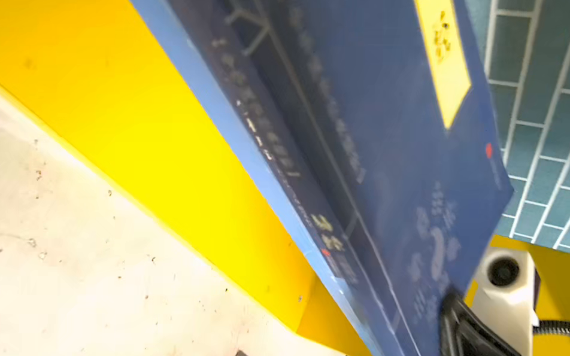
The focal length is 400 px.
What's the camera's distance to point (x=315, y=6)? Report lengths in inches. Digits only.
4.2
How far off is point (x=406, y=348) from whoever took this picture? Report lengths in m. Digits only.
0.150
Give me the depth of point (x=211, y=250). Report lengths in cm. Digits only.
34.4
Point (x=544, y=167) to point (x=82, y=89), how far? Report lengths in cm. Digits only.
56.1
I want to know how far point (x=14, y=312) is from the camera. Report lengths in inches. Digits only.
9.2
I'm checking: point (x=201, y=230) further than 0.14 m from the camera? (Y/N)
Y
